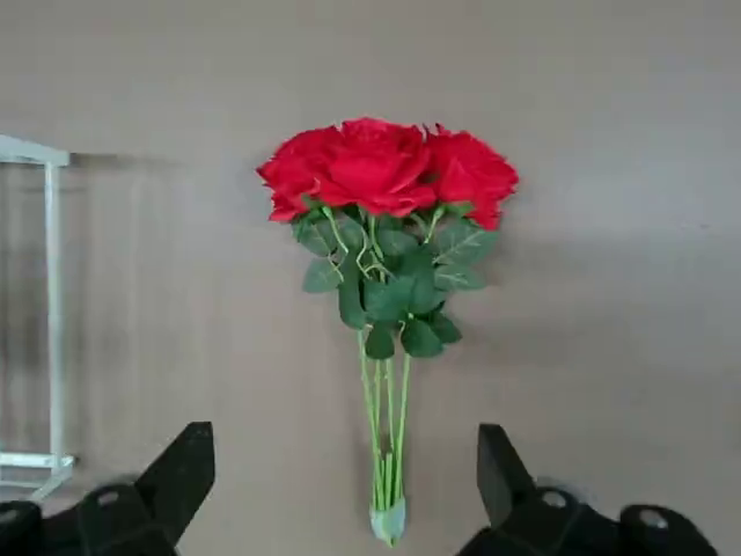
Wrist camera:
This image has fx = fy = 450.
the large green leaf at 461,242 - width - 38 mm
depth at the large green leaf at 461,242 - 379 mm
